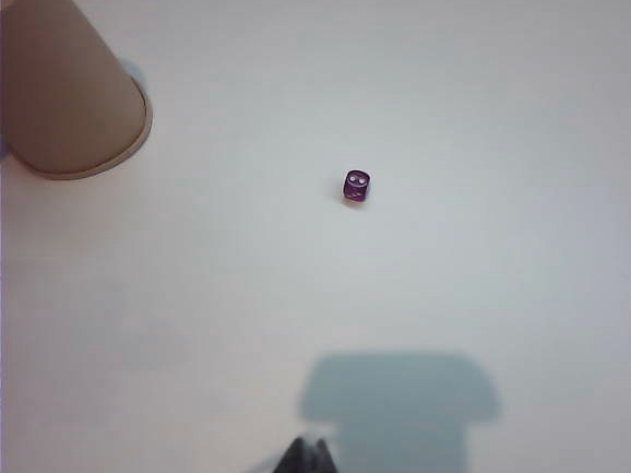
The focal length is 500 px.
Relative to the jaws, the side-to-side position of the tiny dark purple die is 6 mm to the right.
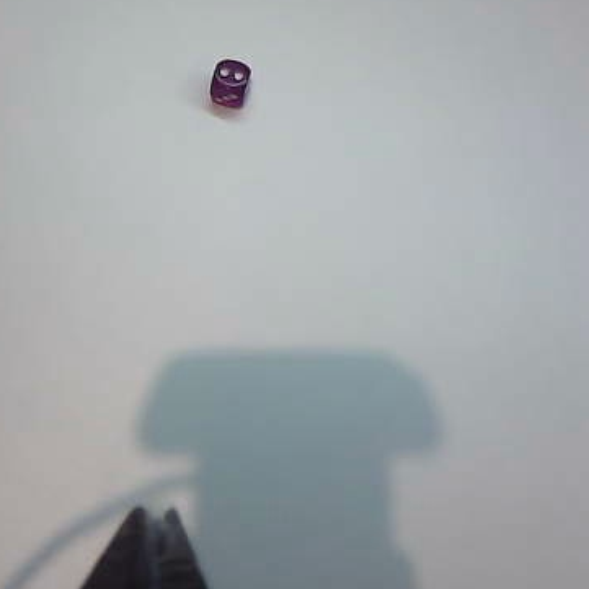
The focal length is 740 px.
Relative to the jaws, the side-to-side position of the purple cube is 9 mm to the right.
